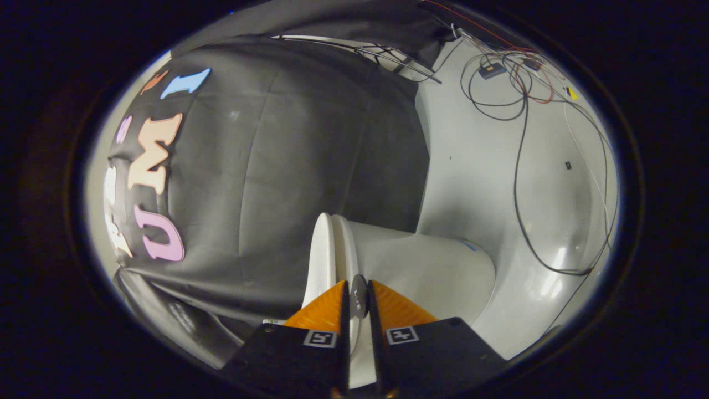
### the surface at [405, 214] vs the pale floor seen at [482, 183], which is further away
the surface at [405, 214]

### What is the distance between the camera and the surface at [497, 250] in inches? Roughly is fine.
10 inches

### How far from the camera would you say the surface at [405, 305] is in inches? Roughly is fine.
4 inches

